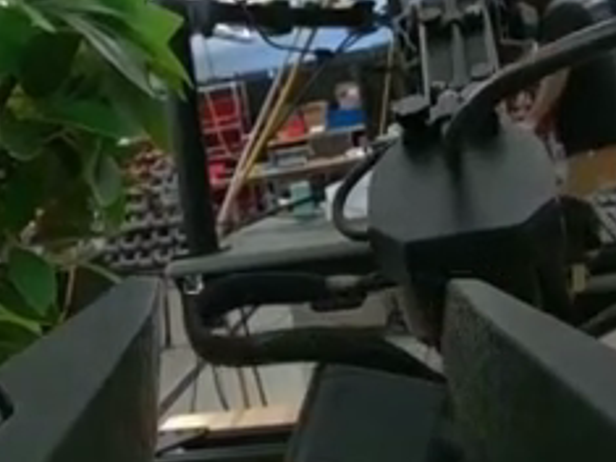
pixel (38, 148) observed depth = 0.281 meters
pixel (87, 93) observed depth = 0.291 meters
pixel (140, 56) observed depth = 0.302 meters
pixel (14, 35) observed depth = 0.273 meters
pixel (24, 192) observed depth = 0.304 meters
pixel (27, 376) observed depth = 0.075 meters
